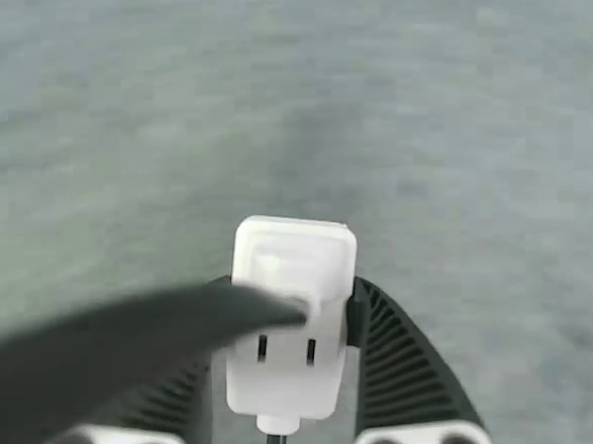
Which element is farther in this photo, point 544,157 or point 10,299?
point 544,157

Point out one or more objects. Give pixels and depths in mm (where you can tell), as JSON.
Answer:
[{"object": "white socket block", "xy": [294, 253], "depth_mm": 120}, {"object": "blurred dark strand", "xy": [106, 350]}]

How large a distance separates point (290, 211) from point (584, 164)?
188mm

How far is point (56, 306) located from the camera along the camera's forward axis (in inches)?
8.45

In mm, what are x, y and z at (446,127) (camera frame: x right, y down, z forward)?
(90, -57, 271)

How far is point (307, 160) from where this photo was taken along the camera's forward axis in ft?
0.829

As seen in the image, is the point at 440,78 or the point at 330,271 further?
the point at 440,78

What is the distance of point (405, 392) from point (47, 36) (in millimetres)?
263

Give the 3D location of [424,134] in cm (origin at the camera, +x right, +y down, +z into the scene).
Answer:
(7.6, -5.2, 26.8)

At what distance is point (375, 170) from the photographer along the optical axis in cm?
25.7

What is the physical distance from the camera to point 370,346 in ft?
0.332

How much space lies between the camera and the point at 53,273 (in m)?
0.218

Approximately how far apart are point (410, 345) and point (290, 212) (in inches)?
5.92

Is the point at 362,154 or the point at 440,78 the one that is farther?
the point at 440,78

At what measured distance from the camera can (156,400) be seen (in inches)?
3.30

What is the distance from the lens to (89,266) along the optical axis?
221mm

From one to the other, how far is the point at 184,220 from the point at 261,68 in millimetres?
101

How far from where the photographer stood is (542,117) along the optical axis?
0.284m
